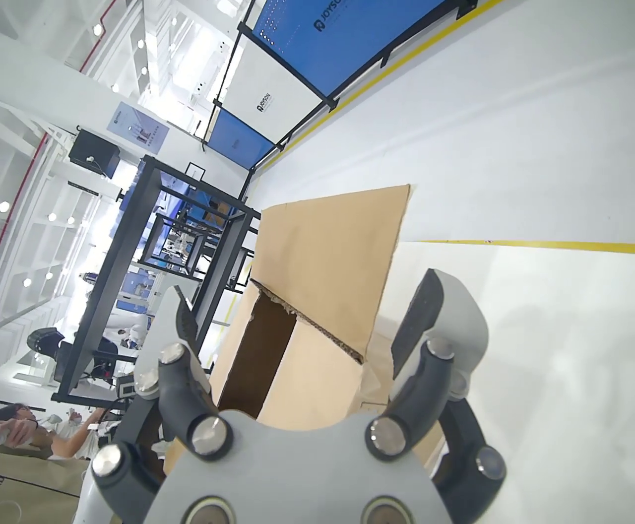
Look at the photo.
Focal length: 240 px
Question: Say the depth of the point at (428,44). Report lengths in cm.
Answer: The camera is 159.0 centimetres from the point at (428,44).

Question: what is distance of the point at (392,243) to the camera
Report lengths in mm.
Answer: 157 millimetres, roughly.

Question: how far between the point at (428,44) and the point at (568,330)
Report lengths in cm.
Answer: Straight line: 222.5 centimetres.

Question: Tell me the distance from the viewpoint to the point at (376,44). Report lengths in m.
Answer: I'd say 1.908 metres.

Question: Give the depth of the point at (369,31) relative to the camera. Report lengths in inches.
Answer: Estimated at 71.7 inches.

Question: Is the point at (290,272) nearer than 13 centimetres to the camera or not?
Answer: no

